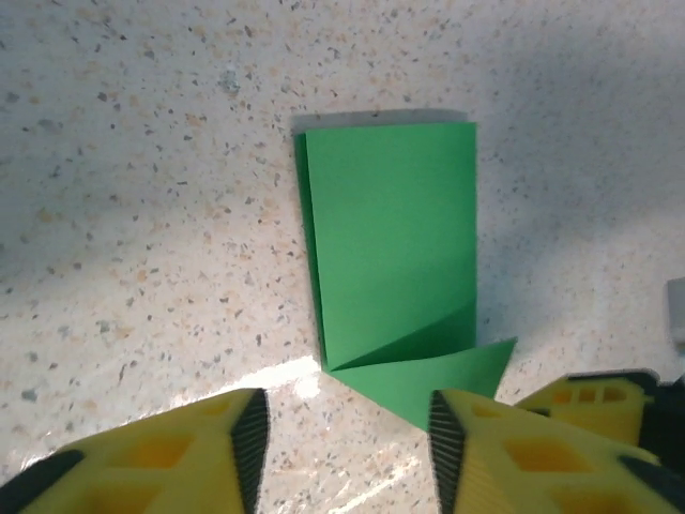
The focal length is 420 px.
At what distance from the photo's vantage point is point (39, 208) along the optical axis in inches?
4.68

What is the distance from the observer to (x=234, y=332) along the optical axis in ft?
0.514

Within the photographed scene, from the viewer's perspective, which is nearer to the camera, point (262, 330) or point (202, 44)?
point (202, 44)

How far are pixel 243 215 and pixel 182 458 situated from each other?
0.102 m

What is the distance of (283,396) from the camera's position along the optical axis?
0.564 ft

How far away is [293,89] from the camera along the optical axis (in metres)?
0.157

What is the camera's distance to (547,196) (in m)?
0.259

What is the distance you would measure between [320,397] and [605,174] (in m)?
0.258

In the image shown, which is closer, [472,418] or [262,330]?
[472,418]

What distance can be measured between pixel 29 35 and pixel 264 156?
0.074 m

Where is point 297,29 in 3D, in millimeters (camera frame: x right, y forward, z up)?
(-17, 155, 85)

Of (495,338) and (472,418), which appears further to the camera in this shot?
(495,338)

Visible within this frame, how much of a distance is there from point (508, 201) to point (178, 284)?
0.184 m

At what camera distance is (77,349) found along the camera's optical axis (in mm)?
129

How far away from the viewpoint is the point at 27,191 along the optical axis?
11.7 cm

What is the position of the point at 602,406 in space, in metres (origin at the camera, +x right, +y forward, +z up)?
(0.119, 0.189, -0.069)

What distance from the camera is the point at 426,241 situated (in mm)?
201
